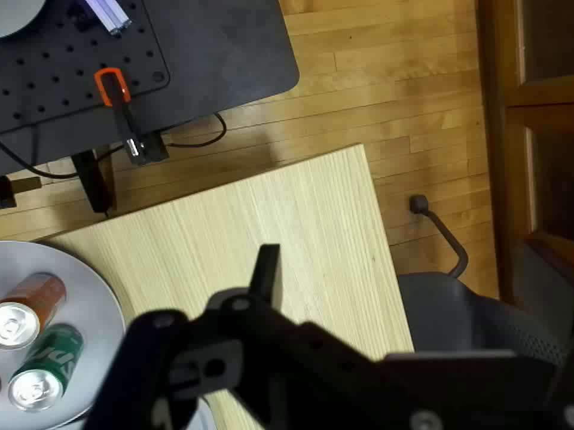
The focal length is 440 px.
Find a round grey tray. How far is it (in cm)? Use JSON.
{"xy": [100, 335], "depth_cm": 58.6}
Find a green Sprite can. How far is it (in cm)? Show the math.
Pixel: (46, 367)
Opposite edges: (29, 356), (68, 382)
Size in pixels = sqrt((68 - 29)**2 + (382 - 356)**2) = 47 px
Real size ~ 5.3 cm
Distance = focal length * real size / size in pixels = 440 * 5.3 / 47 = 49.6 cm
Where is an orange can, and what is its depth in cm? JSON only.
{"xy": [24, 310], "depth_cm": 46.5}
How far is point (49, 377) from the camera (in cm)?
48.0
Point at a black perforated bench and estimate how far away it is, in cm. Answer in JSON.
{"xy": [217, 54], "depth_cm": 52.0}
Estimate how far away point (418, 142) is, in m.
1.437
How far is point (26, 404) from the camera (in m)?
0.482
